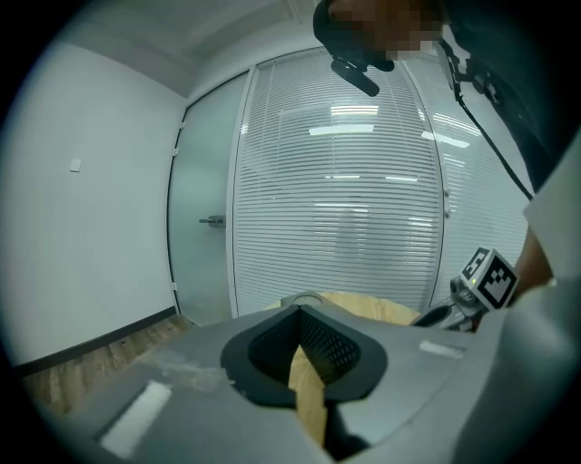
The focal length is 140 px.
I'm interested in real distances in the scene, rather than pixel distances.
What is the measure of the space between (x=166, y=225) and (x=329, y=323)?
163.8 cm

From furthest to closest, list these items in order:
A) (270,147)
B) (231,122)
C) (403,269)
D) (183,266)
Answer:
1. (183,266)
2. (231,122)
3. (270,147)
4. (403,269)

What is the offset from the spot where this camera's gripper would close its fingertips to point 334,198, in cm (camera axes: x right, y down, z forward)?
(17.6, -21.4, 49.1)

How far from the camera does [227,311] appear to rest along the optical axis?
86.1 cm

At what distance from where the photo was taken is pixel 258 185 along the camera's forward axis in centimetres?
70.8

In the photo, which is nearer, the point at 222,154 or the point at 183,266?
the point at 222,154

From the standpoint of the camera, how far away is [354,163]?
56.2cm

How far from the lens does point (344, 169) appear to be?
1.897 ft

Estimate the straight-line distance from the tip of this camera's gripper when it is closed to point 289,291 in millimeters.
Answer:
630

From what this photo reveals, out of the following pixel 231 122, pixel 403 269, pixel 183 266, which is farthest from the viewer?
pixel 183 266

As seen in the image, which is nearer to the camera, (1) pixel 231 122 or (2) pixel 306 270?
(2) pixel 306 270

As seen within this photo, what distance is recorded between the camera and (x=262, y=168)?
69.6 cm

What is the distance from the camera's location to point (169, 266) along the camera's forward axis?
1.10m

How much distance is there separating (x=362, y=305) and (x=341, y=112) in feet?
2.97

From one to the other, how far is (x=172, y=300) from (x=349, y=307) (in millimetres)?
1733

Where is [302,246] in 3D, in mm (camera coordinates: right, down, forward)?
(41, 63, 655)

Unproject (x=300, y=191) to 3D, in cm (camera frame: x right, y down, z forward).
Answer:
(2.8, -20.6, 64.5)

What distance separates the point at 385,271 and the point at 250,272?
702mm

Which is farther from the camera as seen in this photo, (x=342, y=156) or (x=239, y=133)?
(x=239, y=133)

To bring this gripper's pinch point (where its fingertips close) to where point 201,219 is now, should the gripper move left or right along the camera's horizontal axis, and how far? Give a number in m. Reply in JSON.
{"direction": "left", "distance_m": 0.624}

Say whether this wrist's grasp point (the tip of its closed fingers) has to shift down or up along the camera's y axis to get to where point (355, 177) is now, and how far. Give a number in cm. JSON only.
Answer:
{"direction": "up", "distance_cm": 31.3}

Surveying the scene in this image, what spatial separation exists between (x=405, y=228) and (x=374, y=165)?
32.0 centimetres

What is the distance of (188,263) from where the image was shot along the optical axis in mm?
981

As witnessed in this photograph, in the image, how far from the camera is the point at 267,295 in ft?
2.39

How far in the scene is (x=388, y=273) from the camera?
0.54m

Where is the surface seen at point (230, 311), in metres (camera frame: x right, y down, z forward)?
(-0.458, 0.555, 0.850)

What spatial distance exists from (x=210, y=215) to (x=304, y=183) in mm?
667
